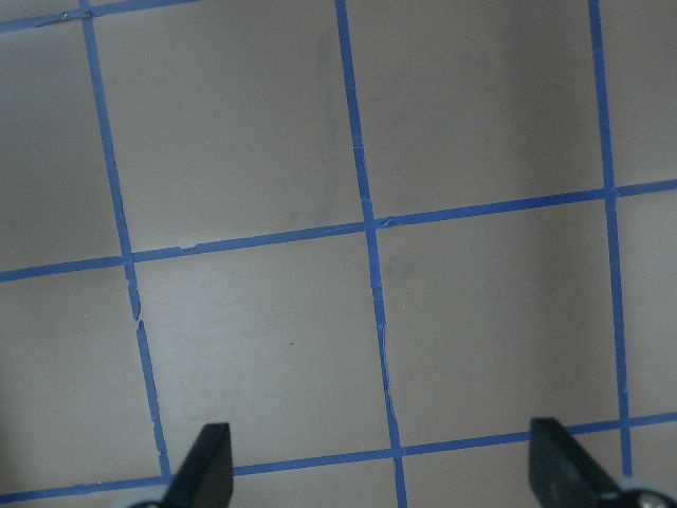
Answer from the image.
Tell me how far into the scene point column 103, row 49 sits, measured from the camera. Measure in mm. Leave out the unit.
467
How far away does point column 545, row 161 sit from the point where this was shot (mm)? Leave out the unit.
477
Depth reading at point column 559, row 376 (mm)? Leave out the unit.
502
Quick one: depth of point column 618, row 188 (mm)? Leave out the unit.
479
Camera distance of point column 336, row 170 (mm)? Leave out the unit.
479
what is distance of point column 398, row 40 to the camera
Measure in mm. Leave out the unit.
464
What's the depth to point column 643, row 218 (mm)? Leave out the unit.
482
